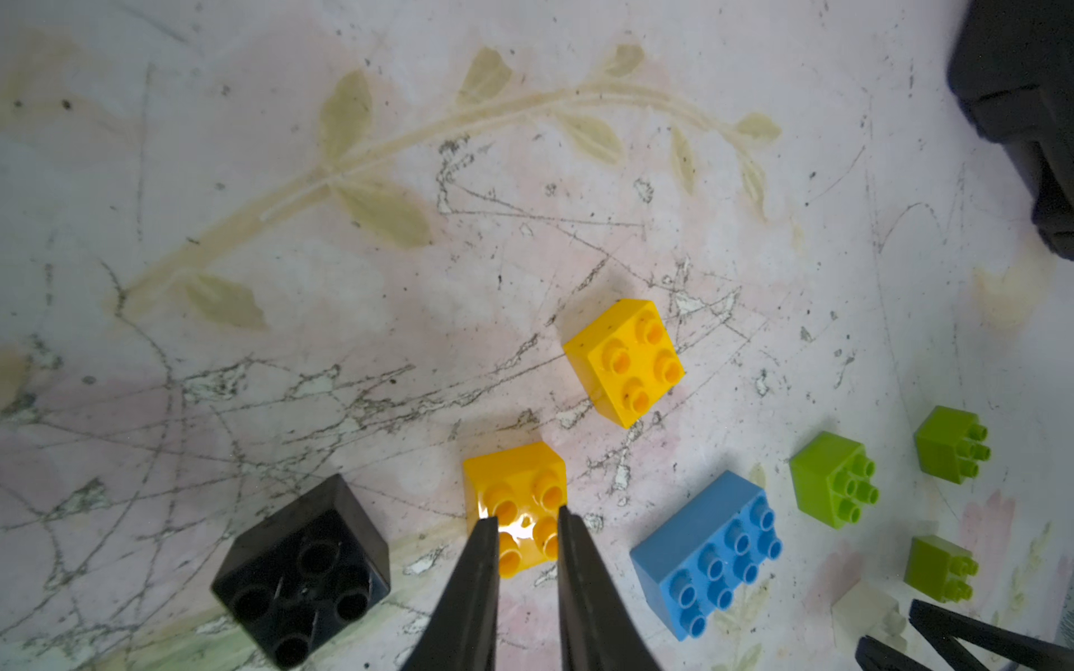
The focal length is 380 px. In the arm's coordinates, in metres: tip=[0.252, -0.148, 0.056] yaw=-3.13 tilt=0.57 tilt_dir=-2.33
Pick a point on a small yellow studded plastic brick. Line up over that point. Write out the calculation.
Small yellow studded plastic brick: pixel (516, 469)
Spot straight below the gripper: (501, 498)
Error right in the picture: about 0.007 m
Error up in the picture: about 0.006 m
Picture right, in the arm's axes = (cos(yaw), sin(yaw)) = (cos(-3.13), sin(-3.13)) = (-1.000, -0.012)
Picture up, in the arm's axes = (-sin(yaw), cos(yaw)) = (0.012, -1.000)
Move = error right * picture right + error up * picture up = 0.007 * (-1.000, -0.012) + 0.006 * (0.012, -1.000) = (-0.007, -0.006) m
New position = tip + move = (0.252, -0.148) + (-0.007, -0.006) = (0.245, -0.154) m
Distance to move = sqrt((-0.007)^2 + (-0.006)^2) = 0.009 m
Lined up before moving (within 0.02 m)? 0.009 < 0.02, so yes
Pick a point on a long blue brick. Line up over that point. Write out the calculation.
Long blue brick: pixel (705, 552)
Spot straight below the gripper: (501, 498)
Error right in the picture: about 0.090 m
Error up in the picture: about -0.042 m
Picture right, in the arm's axes = (cos(yaw), sin(yaw)) = (cos(-3.13), sin(-3.13)) = (-1.000, -0.012)
Picture up, in the arm's axes = (-sin(yaw), cos(yaw)) = (0.012, -1.000)
Move = error right * picture right + error up * picture up = 0.090 * (-1.000, -0.012) + (-0.042) * (0.012, -1.000) = (-0.091, 0.041) m
New position = tip + move = (0.252, -0.148) + (-0.091, 0.041) = (0.161, -0.107) m
Distance to move = sqrt((-0.091)^2 + 0.041^2) = 0.100 m
Lined up before moving (within 0.02 m)? 0.100 >= 0.02, so no
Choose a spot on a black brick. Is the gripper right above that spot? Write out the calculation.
Black brick: pixel (303, 565)
Spot straight below the gripper: (501, 498)
Error right in the picture: about -0.052 m
Error up in the picture: about -0.004 m
Picture right, in the arm's axes = (cos(yaw), sin(yaw)) = (cos(-3.13), sin(-3.13)) = (-1.000, -0.012)
Picture up, in the arm's axes = (-sin(yaw), cos(yaw)) = (0.012, -1.000)
Move = error right * picture right + error up * picture up = -0.052 * (-1.000, -0.012) + (-0.004) * (0.012, -1.000) = (0.052, 0.005) m
New position = tip + move = (0.252, -0.148) + (0.052, 0.005) = (0.304, -0.143) m
Distance to move = sqrt(0.052^2 + 0.005^2) = 0.052 m
Lined up (within 0.02 m)? 0.052 >= 0.02, so no
